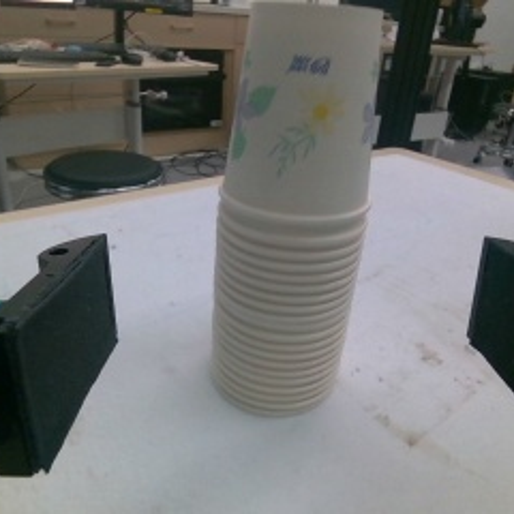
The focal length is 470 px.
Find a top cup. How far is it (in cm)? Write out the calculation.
Position in the image: (305, 118)
Edges: (239, 99), (375, 117)
Size in pixels = √((375 − 239)² + (117 − 99)²) = 137 px
Actual size ≈ 5.7 cm
Depth = focal length × actual size / size in pixels = 470 × 5.7 / 137 = 19.6 cm
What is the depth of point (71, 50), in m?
1.573
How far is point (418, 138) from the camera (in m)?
2.630
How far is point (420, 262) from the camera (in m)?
0.408
